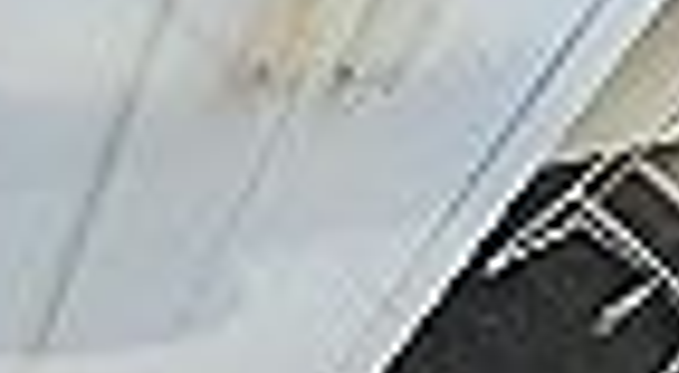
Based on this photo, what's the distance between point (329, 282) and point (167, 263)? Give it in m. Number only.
0.210

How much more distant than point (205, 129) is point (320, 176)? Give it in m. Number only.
0.115

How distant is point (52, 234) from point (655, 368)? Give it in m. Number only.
1.971

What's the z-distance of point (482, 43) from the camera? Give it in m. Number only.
0.601

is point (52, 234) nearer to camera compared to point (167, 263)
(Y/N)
Y

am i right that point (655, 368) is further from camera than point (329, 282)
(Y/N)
Y

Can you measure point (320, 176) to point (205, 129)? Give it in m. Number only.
0.132

